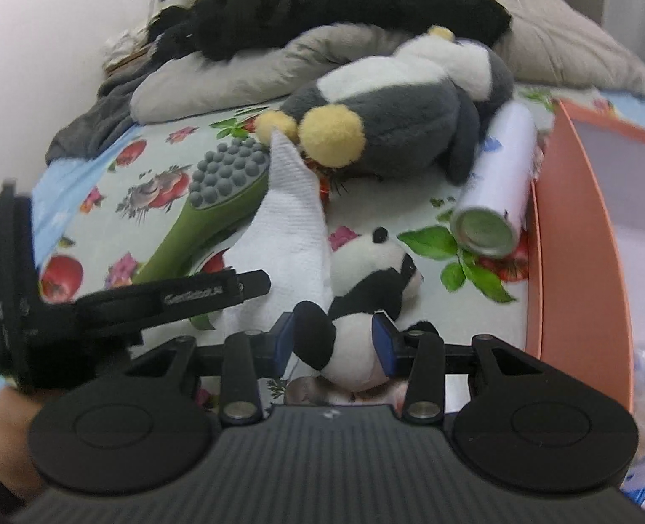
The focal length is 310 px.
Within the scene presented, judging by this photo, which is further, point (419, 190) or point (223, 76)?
point (223, 76)

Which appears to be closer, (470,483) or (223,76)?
(470,483)

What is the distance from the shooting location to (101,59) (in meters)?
1.134

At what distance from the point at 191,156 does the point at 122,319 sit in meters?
0.343

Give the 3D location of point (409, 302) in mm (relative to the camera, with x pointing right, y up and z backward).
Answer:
(67, -32, -234)

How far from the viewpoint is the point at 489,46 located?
1.107ft

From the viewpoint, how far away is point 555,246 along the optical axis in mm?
169

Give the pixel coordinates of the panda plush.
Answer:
(361, 296)

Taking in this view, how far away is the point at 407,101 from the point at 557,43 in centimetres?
47.8

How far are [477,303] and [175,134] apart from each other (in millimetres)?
491

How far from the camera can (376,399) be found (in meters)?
0.195

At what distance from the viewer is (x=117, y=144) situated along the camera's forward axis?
19.87 inches

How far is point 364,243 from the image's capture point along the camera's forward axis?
20.7 centimetres

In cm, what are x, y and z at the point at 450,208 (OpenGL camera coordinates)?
(12.1, 5.0, -27.7)

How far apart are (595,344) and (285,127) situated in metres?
0.290

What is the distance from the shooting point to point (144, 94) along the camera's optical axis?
50.6cm

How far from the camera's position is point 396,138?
217 mm

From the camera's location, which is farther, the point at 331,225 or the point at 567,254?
the point at 331,225
